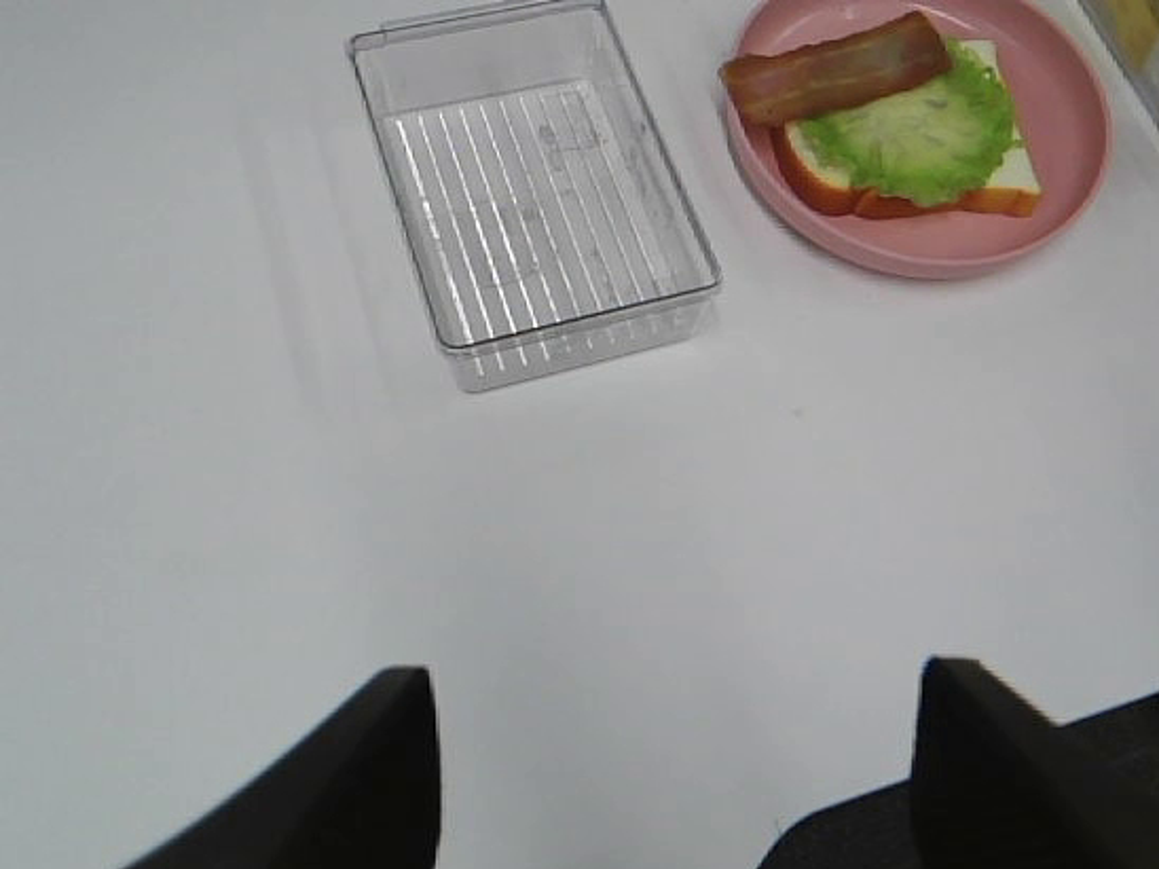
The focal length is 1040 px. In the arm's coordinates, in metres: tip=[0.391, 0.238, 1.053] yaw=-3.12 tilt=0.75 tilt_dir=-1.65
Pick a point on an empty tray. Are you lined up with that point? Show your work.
Empty tray: at (688, 254)
Where the gripper would land, going straight down: (579, 839)
Error right in the image: about 0.041 m
Error up in the image: about 0.265 m
Image right, in the arm's axes = (cos(yaw), sin(yaw)) = (cos(-3.12), sin(-3.12)) = (-1.000, -0.022)
Image up, in the arm's axes = (-sin(yaw), cos(yaw)) = (0.022, -1.000)
Move = error right * image right + error up * image up = 0.041 * (-1.000, -0.022) + 0.265 * (0.022, -1.000) = (-0.035, -0.266) m
Goal = tip + move = (0.391, 0.238) + (-0.035, -0.266) = (0.356, -0.028) m
Length of the move = sqrt((-0.035)^2 + (-0.266)^2) = 0.268 m
Lined up (within 0.02 m)? 0.268 >= 0.02, so no
